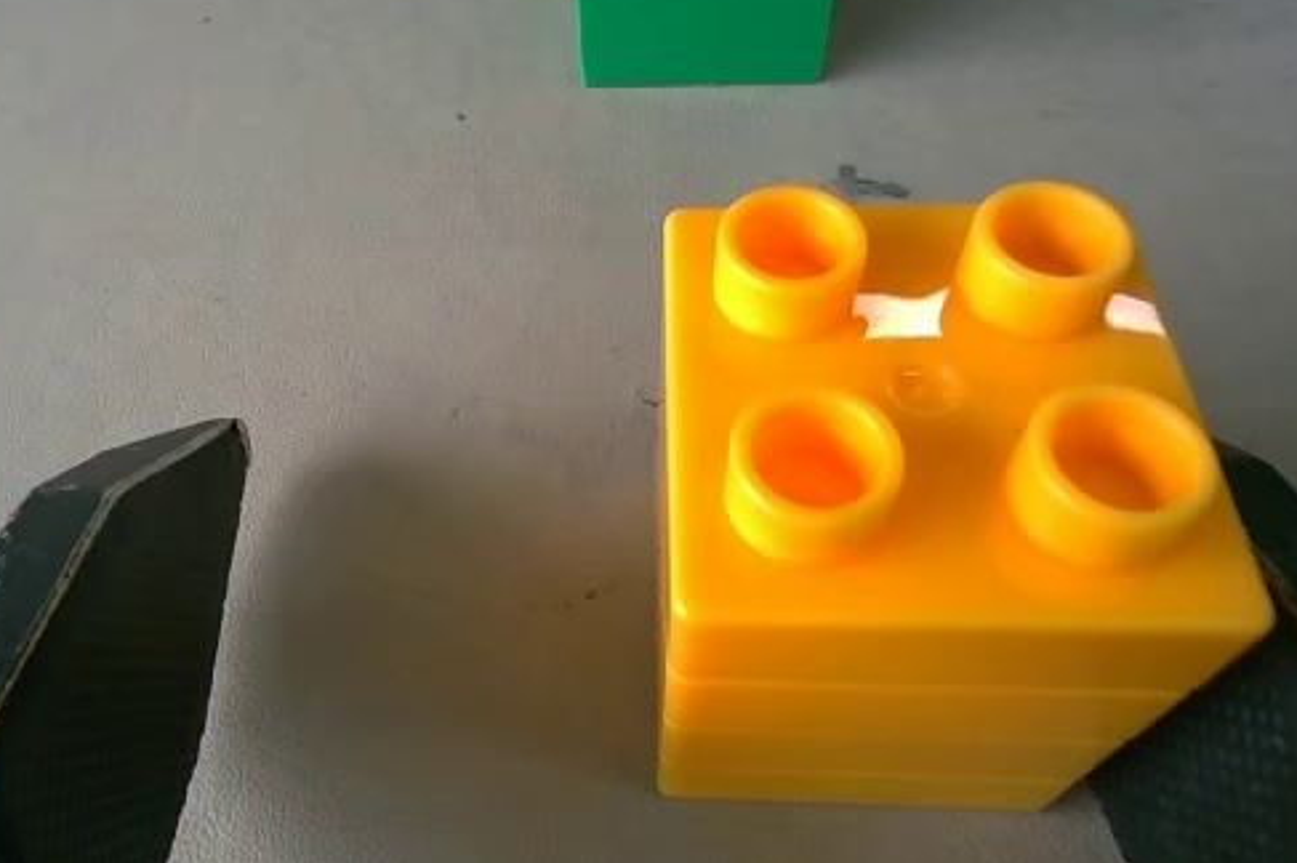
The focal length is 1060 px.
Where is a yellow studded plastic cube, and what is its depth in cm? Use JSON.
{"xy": [946, 499], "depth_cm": 6.4}
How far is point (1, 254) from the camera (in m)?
0.125
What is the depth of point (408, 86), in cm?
13.6
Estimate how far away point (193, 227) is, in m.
0.124
